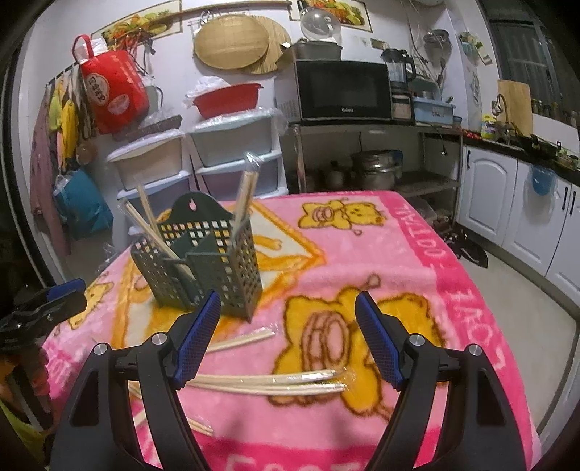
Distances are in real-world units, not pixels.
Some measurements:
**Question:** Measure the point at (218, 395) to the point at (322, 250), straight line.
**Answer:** ~30 centimeters

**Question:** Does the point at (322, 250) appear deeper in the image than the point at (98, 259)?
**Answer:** No

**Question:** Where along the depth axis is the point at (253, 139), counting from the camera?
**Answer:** Around 76 centimeters.

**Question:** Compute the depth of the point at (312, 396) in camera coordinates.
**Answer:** Its depth is about 18 centimeters.

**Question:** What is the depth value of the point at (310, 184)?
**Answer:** Maybe 111 centimeters.

